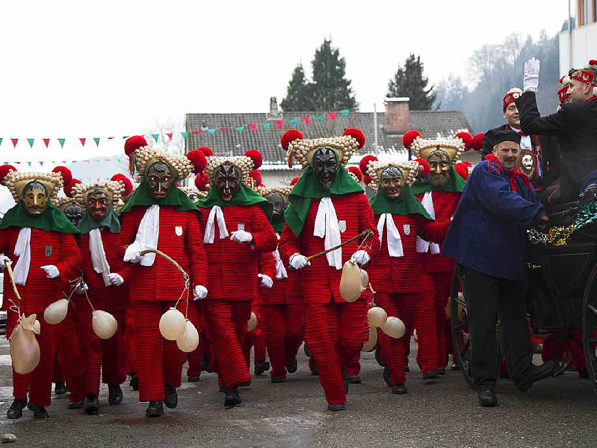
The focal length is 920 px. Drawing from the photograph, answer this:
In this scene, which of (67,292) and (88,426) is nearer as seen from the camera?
(88,426)

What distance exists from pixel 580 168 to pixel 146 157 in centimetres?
360

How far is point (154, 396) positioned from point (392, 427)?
2.10 m

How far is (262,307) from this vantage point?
10.4m

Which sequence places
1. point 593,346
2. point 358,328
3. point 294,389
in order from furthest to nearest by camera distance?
point 294,389
point 358,328
point 593,346

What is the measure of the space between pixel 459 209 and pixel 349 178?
1.06 meters

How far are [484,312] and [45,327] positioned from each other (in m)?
3.70

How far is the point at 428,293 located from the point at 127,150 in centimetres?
319

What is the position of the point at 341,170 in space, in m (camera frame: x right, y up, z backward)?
(0.37, 0.46, -7.95)

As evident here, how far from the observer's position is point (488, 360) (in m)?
7.17

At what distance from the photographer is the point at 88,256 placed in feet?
29.5

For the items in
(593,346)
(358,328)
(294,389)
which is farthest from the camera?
(294,389)

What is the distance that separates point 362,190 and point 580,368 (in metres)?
2.51

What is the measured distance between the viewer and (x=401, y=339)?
8.71 m

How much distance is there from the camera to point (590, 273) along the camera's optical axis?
6.47 metres

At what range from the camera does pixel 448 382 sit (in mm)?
8789

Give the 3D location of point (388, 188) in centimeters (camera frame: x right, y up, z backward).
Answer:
(88, 35, -906)

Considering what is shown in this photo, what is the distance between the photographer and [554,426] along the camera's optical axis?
6109 millimetres

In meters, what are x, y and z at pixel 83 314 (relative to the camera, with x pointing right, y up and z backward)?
(-2.03, -0.86, -8.74)

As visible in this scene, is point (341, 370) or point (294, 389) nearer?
point (341, 370)

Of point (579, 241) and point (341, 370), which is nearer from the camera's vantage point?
point (579, 241)

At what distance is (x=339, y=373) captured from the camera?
24.5ft

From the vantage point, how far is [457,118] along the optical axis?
49500 millimetres
